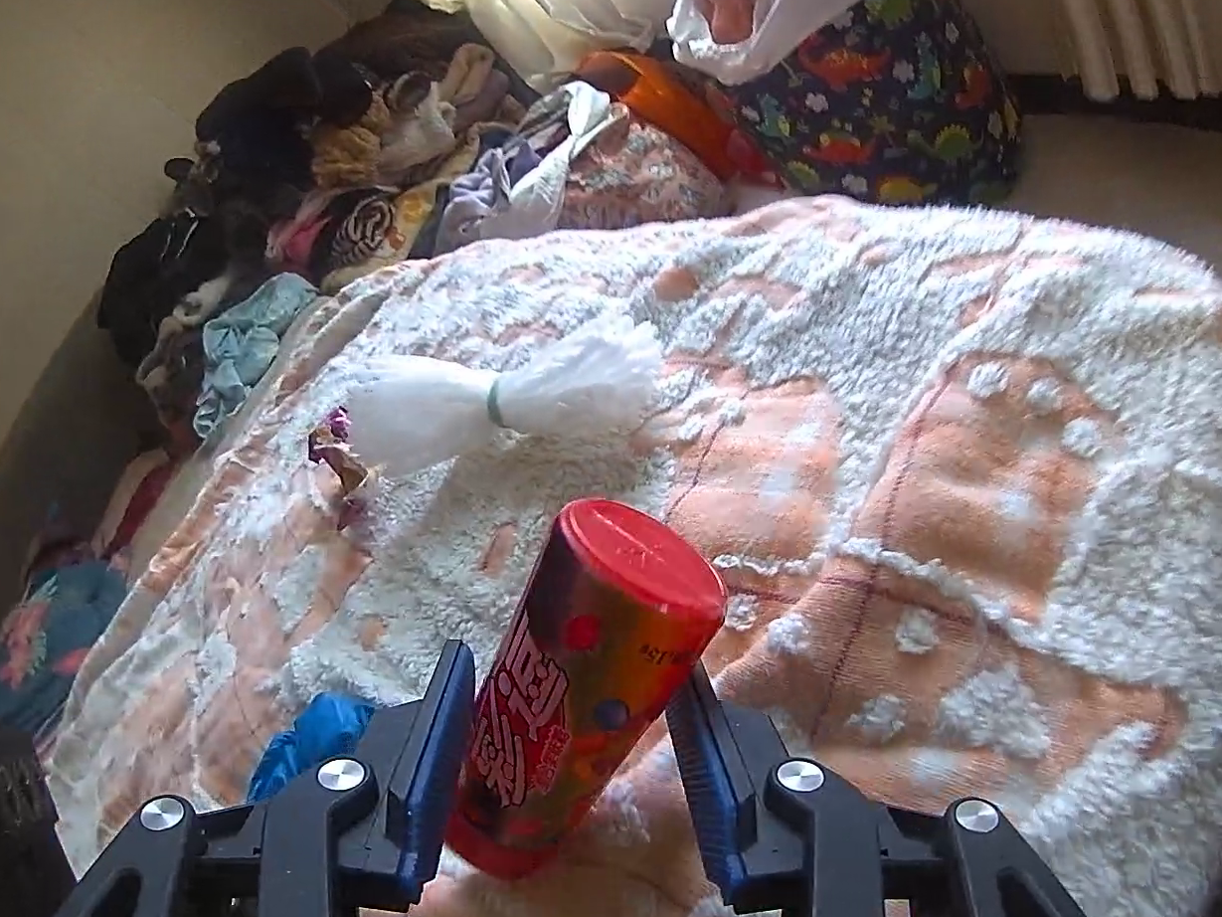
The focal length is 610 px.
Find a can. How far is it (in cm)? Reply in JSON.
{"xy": [620, 608], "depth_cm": 9.4}
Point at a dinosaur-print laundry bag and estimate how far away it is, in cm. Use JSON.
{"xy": [891, 104], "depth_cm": 68.1}
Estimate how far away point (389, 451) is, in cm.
25.0
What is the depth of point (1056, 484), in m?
0.106
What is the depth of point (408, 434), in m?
0.244
